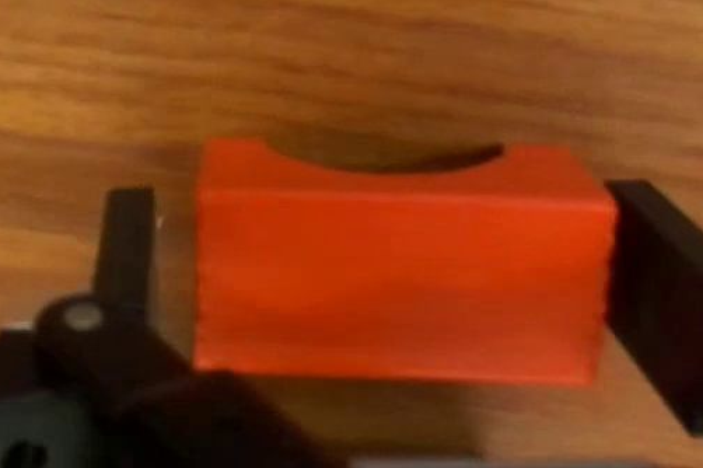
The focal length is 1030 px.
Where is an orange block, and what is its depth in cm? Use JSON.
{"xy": [401, 289], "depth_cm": 15.0}
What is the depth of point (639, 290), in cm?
14.9
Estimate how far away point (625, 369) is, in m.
0.18
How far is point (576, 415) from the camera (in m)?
0.18
